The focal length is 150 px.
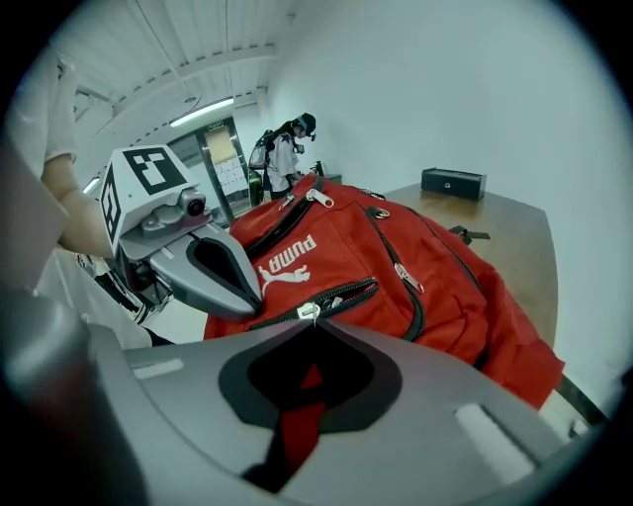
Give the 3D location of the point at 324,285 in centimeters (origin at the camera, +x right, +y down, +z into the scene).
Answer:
(0.7, 3.4, 14.0)

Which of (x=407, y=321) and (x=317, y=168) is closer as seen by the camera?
(x=407, y=321)

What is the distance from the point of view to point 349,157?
1.225 metres

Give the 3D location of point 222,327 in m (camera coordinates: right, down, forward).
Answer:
(-0.117, 0.096, 0.154)

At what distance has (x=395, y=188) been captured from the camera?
92.8 cm

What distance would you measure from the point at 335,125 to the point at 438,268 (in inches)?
61.41

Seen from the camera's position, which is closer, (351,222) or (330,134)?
(351,222)

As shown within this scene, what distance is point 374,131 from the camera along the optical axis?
2.785 feet

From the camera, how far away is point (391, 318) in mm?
128

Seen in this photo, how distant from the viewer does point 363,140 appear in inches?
38.64

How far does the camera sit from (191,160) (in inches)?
112.06

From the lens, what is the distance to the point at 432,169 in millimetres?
531

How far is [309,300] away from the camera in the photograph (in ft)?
0.436

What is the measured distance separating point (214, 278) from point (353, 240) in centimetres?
14.3

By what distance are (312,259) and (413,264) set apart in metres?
0.120

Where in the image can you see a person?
(286,147)

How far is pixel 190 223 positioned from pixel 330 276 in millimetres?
153

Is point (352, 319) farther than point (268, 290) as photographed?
No
